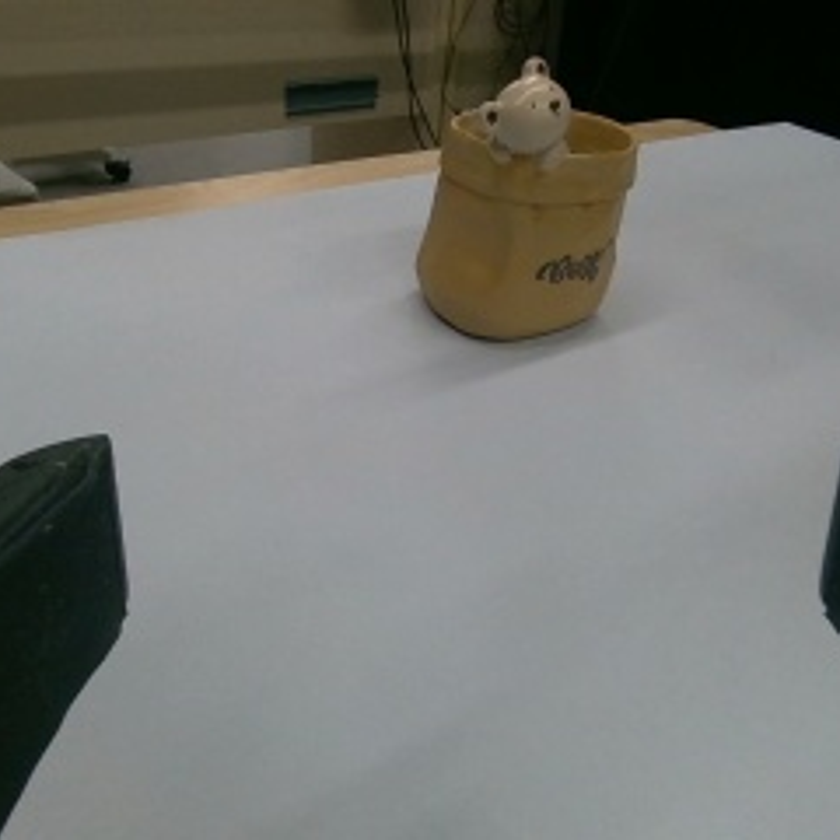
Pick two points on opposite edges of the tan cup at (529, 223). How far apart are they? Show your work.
Real size ≈ 7.6 cm
Endpoints: (434, 202), (615, 243)
Size in pixels = √((615 - 434)² + (243 - 202)²) = 186 px
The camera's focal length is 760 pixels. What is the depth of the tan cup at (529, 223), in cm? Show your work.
Distance = focal length × real size / size in pixels = 760 × 7.6 / 186 = 31.1 cm
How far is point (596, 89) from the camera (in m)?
1.490
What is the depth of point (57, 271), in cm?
34.7
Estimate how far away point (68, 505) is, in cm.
7.8
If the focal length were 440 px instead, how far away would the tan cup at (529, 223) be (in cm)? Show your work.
Distance = focal length × real size / size in pixels = 440 × 7.6 / 186 = 18.0 cm
